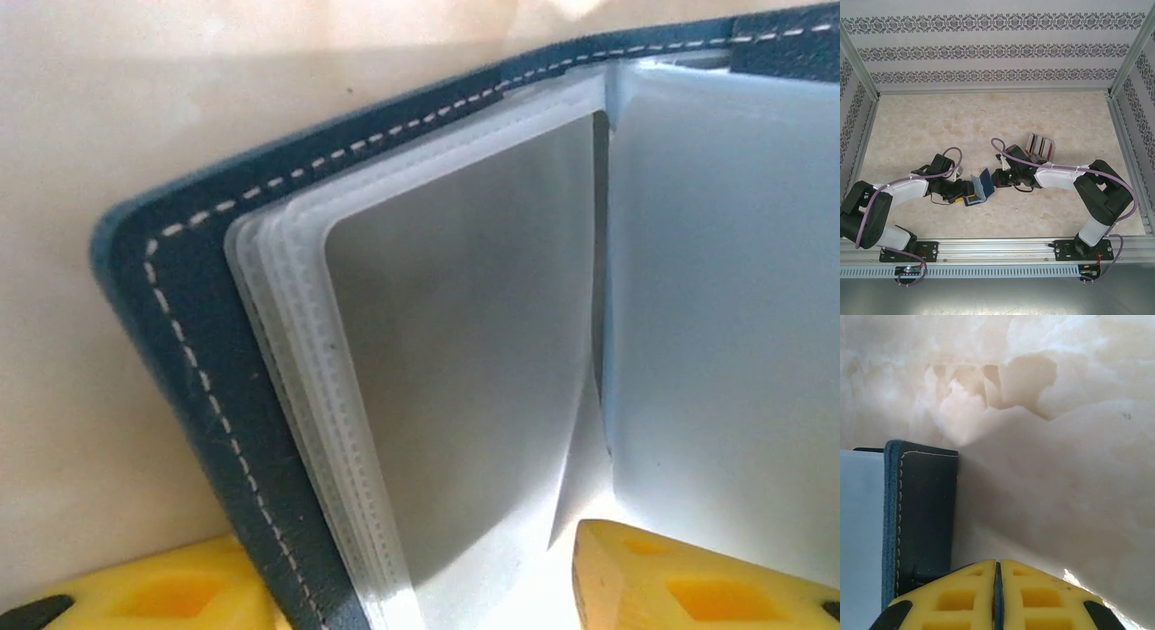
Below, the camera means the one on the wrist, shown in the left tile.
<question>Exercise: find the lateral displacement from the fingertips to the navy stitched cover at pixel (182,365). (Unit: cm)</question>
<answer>left 2.8</answer>
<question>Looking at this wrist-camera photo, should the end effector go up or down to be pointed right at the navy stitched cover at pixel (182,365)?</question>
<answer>up</answer>
